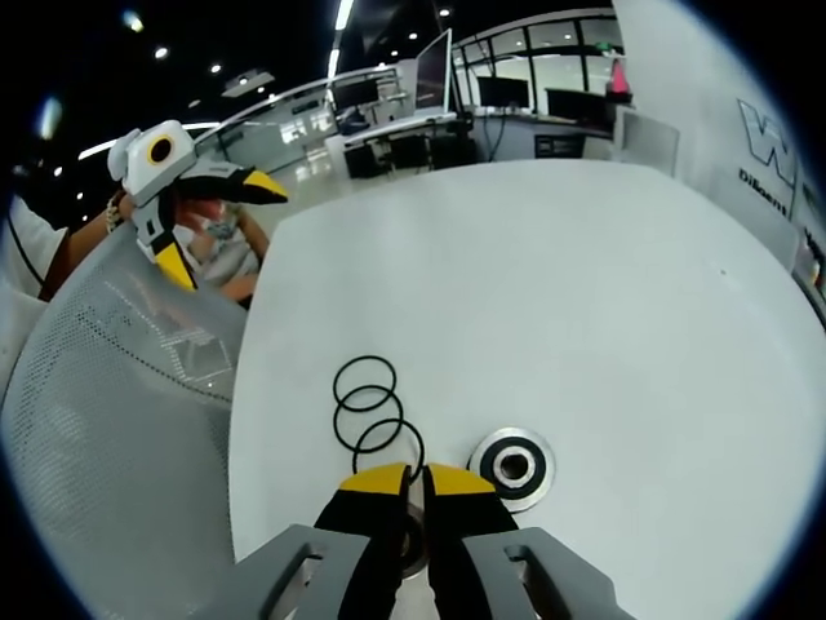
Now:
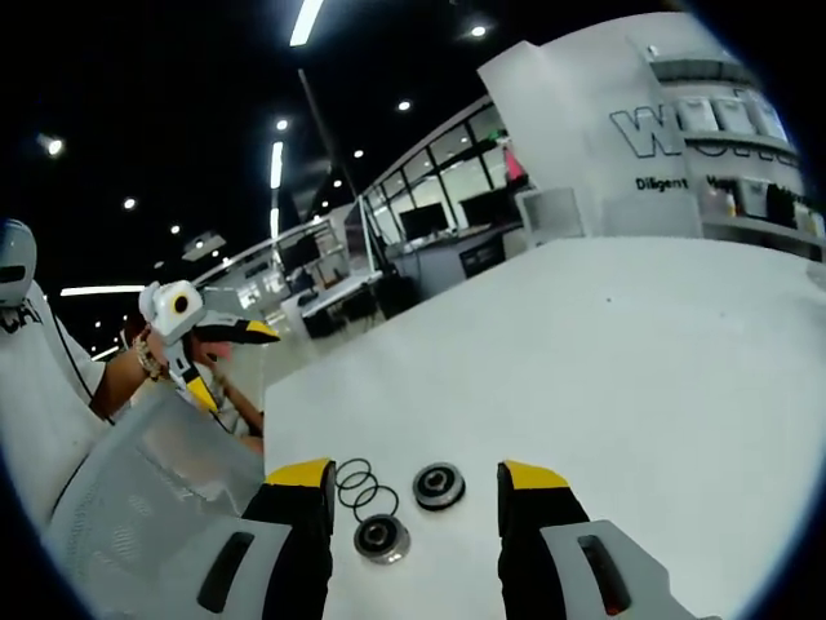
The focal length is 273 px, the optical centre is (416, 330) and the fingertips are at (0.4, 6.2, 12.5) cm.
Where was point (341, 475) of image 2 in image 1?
[344, 383]
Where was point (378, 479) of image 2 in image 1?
[401, 405]
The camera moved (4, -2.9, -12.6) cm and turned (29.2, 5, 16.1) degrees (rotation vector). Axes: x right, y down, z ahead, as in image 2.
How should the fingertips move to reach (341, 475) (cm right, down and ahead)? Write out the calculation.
In image 1: (344, 383)
Lens distortion: too large to triangulate
Estimated depth ~ 25.7 cm
Right of the camera ~ -8.1 cm
Down from the camera ~ 15.7 cm
Offset = (right, down, depth) - fingertips = (-8.1, 15.7, 25.7) - (0.4, 6.2, 12.5) = (-8.5, 9.5, 13.2) cm
Is that point where the fingertips would close? no
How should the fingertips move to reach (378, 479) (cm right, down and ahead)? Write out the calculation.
In image 1: (401, 405)
Lens distortion: too large to triangulate
Estimated depth ~ 23.9 cm
Right of the camera ~ -3.7 cm
Down from the camera ~ 14.7 cm
Offset = (right, down, depth) - fingertips = (-3.7, 14.7, 23.9) - (0.4, 6.2, 12.5) = (-4.1, 8.5, 11.4) cm
Is that point where the fingertips would close? no
